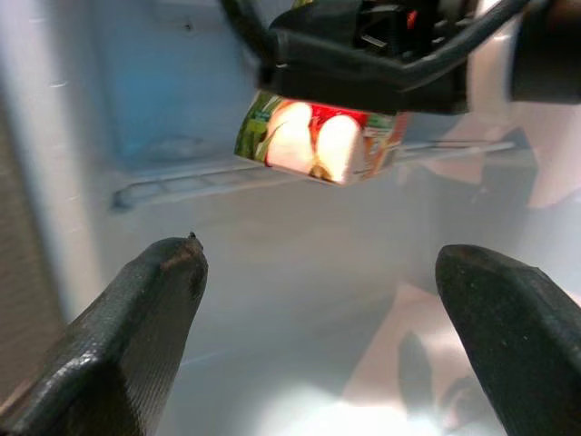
distance from camera to the spot at (476, 358) (cm) = 8.2
closer one (the spot at (518, 320), the spot at (568, 167)) = spot at (518, 320)
further back: the spot at (556, 421) or the spot at (548, 188) = spot at (548, 188)
depth to the spot at (530, 399) (cm) = 6.5
